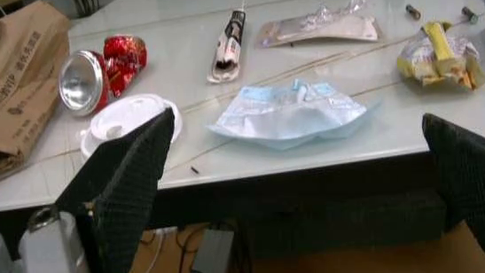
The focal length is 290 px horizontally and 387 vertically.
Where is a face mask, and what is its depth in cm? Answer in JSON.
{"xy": [292, 113], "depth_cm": 26.2}
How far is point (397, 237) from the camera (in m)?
1.131
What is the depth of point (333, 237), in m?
1.120
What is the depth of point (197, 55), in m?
0.444
